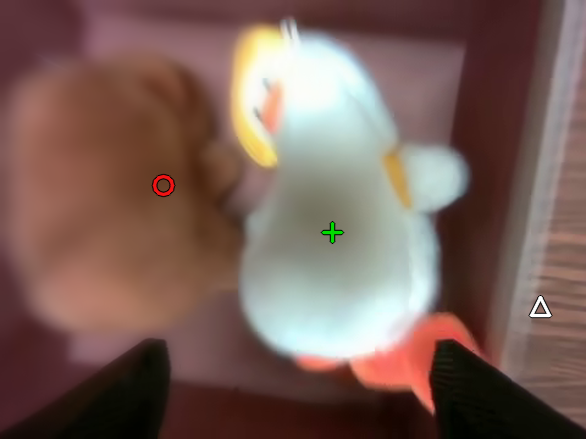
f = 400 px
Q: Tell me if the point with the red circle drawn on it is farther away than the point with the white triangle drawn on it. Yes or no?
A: no
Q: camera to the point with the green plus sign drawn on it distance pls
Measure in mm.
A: 140 mm
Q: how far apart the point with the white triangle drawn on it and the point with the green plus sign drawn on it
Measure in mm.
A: 134 mm
